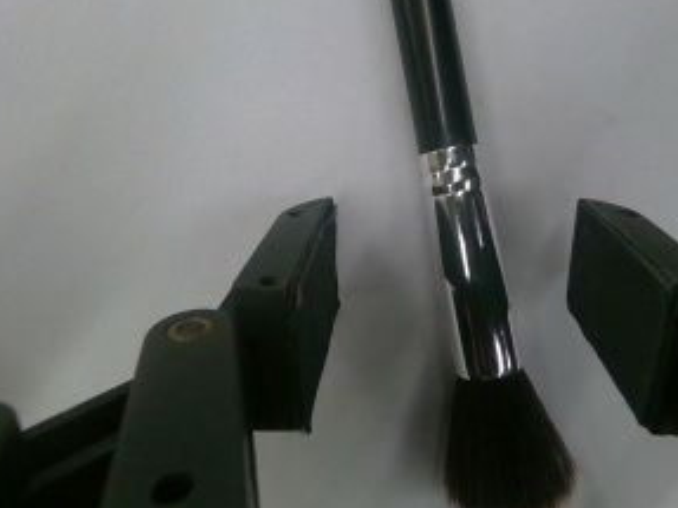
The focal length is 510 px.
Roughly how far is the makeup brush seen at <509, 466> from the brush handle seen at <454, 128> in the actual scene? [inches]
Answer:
My estimate is 2.6 inches.
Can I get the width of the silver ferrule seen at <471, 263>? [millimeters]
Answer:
I'd put it at 11 millimeters.
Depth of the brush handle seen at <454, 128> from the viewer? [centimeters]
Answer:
Roughly 10.1 centimeters.
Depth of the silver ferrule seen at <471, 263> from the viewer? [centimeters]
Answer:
Maybe 10.1 centimeters.
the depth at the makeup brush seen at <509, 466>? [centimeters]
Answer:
It's 9.8 centimeters away.
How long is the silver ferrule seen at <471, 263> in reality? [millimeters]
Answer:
It's 46 millimeters long.
